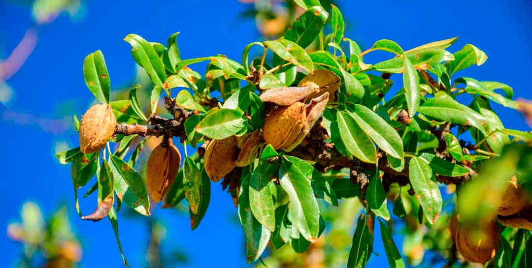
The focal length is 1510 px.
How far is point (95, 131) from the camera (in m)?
0.889
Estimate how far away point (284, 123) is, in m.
0.869
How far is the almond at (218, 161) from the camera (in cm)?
89.6
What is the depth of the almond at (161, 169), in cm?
93.9
